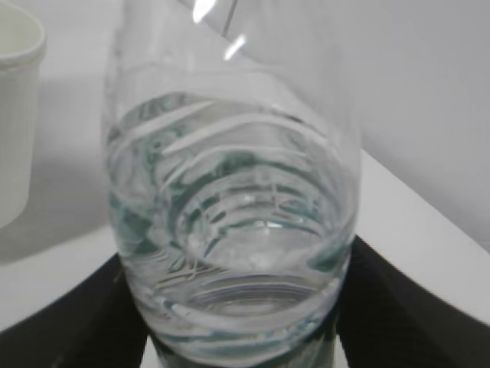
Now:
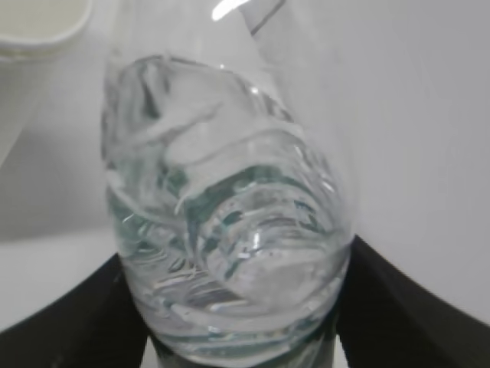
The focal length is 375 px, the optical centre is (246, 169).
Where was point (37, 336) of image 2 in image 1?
on the gripper
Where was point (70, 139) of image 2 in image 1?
[90, 163]
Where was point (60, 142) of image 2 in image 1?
[82, 168]
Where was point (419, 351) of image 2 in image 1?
on the gripper
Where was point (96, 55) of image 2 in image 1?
[90, 92]
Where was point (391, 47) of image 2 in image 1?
out of view
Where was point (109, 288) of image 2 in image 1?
on the gripper
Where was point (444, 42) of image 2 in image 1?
out of view
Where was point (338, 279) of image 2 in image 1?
on the gripper
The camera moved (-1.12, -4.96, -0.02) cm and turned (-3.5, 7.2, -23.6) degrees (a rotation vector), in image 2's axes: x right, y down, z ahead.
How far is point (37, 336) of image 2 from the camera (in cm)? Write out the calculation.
In image 1: it moves with the camera, so can't triangulate
Depth: about 6.7 cm
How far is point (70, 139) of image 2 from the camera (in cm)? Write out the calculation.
In image 1: (90, 163)
Lens distortion: small
With the camera's turn undone = (90, 163) rotated by (3.5, -7.2, 23.6) degrees = (53, 63)
Disparity in y = 63 - 139 = -76 px
Pixels from centre = 63 - 169 = -106 px
Depth = (focal length * move down - pixels from centre * move ahead) / disparity = (375 * (-4.96) - (-106) * (-0.02)) / (-76) = (-1860 - 2.12) / (-76) = -1862.12 / (-76) = 24.5 cm
